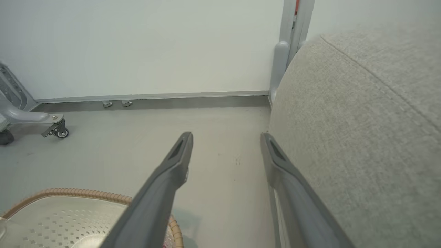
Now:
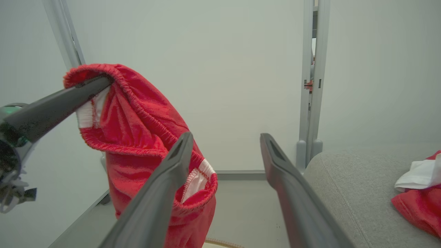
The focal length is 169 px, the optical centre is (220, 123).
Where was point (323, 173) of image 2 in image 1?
[329, 57]
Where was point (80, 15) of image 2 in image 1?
out of view
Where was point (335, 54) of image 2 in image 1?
out of view
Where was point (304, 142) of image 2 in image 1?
[286, 44]
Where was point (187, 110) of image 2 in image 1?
out of view
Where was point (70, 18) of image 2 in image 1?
out of view
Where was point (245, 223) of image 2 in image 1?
[192, 160]
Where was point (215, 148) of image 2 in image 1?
[150, 58]
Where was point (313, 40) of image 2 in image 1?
out of view
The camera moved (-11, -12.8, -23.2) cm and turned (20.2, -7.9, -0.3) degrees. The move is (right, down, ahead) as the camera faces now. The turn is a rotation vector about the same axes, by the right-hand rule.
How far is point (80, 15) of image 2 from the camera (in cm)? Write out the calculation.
Match in image 1: out of view, so can't triangulate
Estimated depth ~ 65.6 cm
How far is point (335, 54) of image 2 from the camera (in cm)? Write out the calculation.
Match in image 1: out of view, so can't triangulate
Estimated depth ~ 58.4 cm
